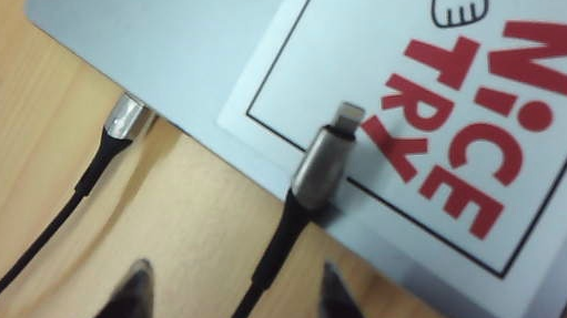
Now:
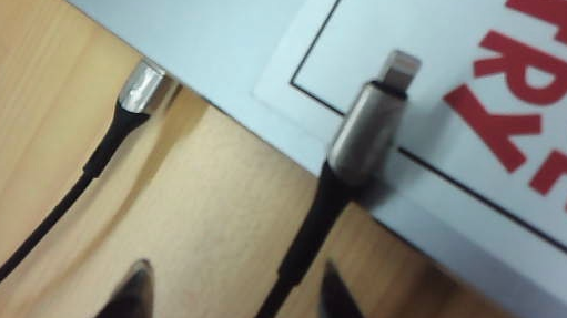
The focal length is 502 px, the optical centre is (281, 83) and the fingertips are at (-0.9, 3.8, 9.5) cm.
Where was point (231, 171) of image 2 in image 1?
[202, 187]
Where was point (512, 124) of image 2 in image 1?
[407, 145]
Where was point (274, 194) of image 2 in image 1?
[238, 205]
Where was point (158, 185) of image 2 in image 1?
[140, 200]
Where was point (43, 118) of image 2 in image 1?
[37, 143]
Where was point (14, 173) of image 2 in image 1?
[11, 193]
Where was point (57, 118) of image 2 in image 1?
[49, 143]
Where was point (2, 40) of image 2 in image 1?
out of view
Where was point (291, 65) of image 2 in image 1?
[246, 100]
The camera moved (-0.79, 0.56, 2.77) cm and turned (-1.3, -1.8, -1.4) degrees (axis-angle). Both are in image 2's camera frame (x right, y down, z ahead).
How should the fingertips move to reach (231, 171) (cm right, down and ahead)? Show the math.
In image 1: (202, 187)
Lens distortion: small
Corrected for the turn = (202, 187) rotated by (1.3, 1.8, 1.4) degrees = (216, 173)
Disparity in x = 216 − 231 = -15 px
Pixels from centre = 216 − 281 = -65 px
Depth = (focal length × move right − pixels from centre × move ahead) ÷ disparity = (502 × (-0.79) − (-65) × 2.77) ÷ (-15) = (-396.58 − (-180.05)) ÷ (-15) = -216.53 ÷ (-15) = 14.4 cm
Right of the camera = (x − centre x) × depth ÷ focal length = (231 − 281) × 14.4 ÷ 502 = -1.4 cm
Down from the camera = (y − centre y) × depth ÷ focal length = (171 − 83) × 14.4 ÷ 502 = 2.5 cm
Offset = (right, down, depth) − fingertips = (-1.4, 2.5, 14.4) − (-0.9, 3.8, 9.5) = (-0.5, -1.3, 4.9) cm
Is that point where the fingertips would close? no
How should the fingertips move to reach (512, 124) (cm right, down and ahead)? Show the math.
In image 1: (407, 145)
Lens distortion: small
Corrected for the turn = (407, 145) rotated by (1.3, 1.8, 1.4) degrees = (422, 137)
Disparity in x = 422 − 512 = -90 px
Pixels from centre = 422 − 281 = 141 px
Depth = (focal length × move right − pixels from centre × move ahead) ÷ disparity = (502 × (-0.79) − 141 × 2.77) ÷ (-90) = (-396.58 − 390.57) ÷ (-90) = -787.15 ÷ (-90) = 8.7 cm
Right of the camera = (x − centre x) × depth ÷ focal length = (512 − 281) × 8.7 ÷ 502 = 4.0 cm
Down from the camera = (y − centre y) × depth ÷ focal length = (124 − 83) × 8.7 ÷ 502 = 0.7 cm
Offset = (right, down, depth) − fingertips = (4.0, 0.7, 8.7) − (-0.9, 3.8, 9.5) = (4.9, -3.1, -0.8) cm
Is that point where the fingertips would close? no
